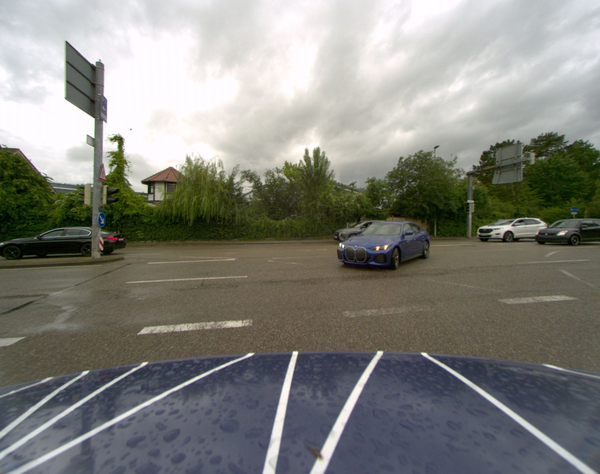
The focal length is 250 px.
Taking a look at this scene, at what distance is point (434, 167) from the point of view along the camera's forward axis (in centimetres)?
2424

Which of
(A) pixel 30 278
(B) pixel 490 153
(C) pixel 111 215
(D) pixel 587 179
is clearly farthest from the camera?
(D) pixel 587 179

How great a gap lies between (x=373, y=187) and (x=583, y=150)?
7262 cm

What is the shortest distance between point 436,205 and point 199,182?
21647 millimetres

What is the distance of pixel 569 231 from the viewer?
46.9ft

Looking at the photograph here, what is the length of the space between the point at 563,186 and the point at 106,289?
69667 millimetres

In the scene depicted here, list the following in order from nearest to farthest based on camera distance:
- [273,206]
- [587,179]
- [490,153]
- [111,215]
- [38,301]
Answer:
[38,301] < [111,215] < [273,206] < [490,153] < [587,179]

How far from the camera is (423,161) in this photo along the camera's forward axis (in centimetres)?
2308

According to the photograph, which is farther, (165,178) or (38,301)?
(165,178)

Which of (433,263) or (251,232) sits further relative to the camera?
(251,232)

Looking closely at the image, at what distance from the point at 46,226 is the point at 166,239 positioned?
28.2 ft

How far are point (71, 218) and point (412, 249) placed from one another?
24.0 m

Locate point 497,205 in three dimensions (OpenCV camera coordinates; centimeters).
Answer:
(2384, -387, 3058)

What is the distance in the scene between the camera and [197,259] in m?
11.0

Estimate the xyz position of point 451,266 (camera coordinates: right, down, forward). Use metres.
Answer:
(4.95, 0.95, 8.35)

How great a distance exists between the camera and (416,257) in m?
8.93

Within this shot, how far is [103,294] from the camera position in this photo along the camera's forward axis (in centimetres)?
582

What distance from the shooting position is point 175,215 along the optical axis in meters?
20.0

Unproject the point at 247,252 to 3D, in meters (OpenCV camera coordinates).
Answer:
(-2.87, 0.84, 13.56)

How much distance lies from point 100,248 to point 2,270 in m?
2.72

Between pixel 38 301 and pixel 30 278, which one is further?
pixel 30 278

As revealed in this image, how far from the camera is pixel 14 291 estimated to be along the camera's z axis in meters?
6.07

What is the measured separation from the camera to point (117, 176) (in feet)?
65.1
